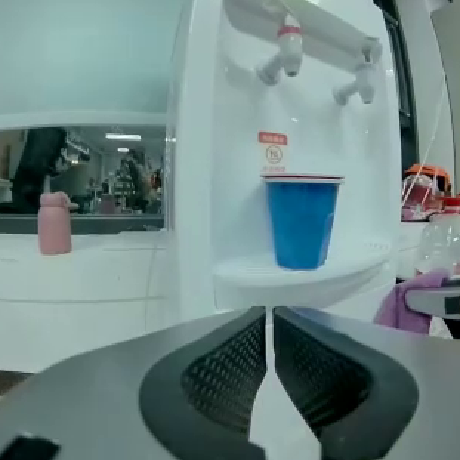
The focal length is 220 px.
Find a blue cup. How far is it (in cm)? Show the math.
Pixel: (300, 201)
Edge pixels: (271, 222), (331, 224)
Span in the image = √((331 - 271)² + (224 - 222)²) = 60 px
True span ≈ 5.0 cm
Depth = focal length × true span / span in the image = 220 × 5.0 / 60 = 18.3 cm
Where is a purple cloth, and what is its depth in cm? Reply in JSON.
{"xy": [392, 312], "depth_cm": 24.9}
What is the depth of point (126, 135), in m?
0.741
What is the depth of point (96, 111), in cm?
64.6
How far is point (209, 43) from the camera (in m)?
0.162
